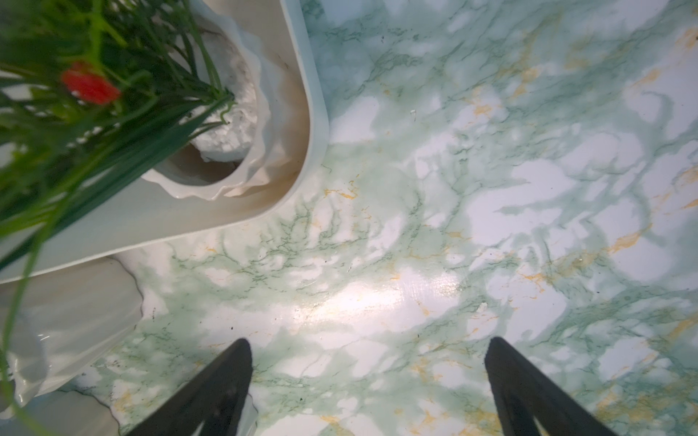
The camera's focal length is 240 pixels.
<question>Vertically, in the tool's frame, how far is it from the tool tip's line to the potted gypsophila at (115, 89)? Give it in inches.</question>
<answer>3.4 up</answer>
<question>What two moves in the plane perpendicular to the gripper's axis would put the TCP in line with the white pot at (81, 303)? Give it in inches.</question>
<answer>8.6 left, then 2.1 down</answer>
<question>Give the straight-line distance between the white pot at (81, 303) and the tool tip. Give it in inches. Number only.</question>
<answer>9.3</answer>
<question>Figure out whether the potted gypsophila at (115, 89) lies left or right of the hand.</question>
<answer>left</answer>
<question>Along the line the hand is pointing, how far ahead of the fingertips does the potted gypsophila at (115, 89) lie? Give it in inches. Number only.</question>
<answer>0.3</answer>
